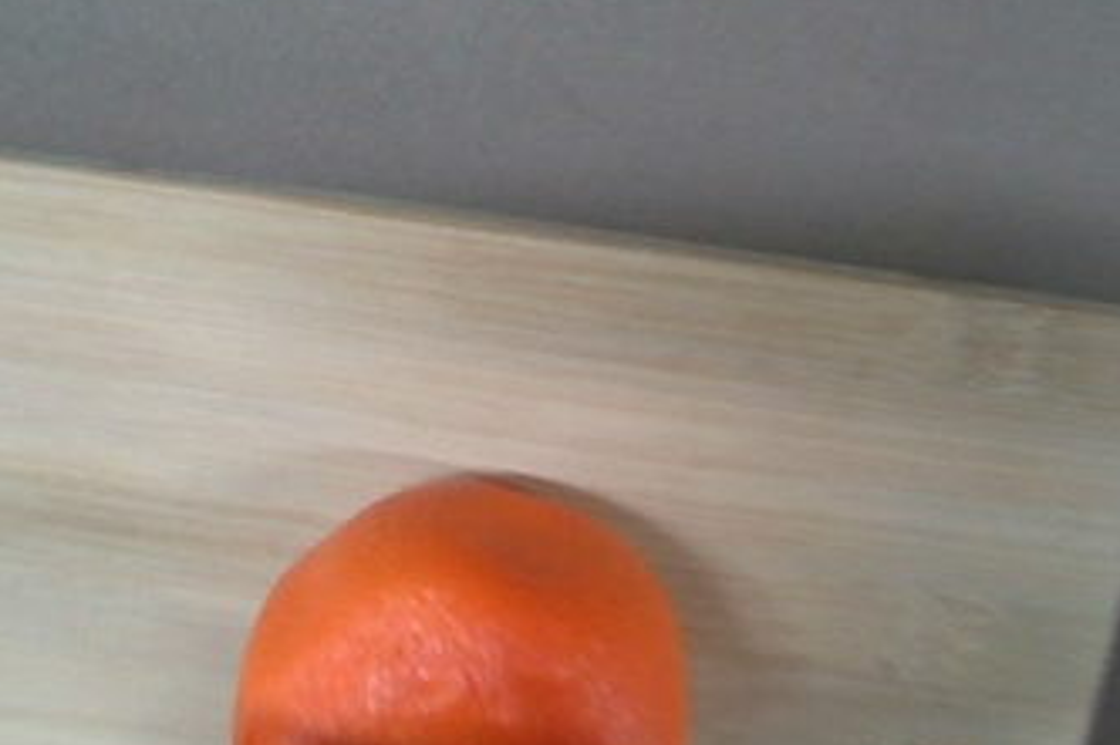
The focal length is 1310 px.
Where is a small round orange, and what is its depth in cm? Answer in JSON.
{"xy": [460, 709], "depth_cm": 18.5}
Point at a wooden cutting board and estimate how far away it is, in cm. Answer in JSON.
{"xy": [136, 450], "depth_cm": 23.6}
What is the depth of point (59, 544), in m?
0.24
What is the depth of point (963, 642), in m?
0.24
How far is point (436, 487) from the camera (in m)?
0.22
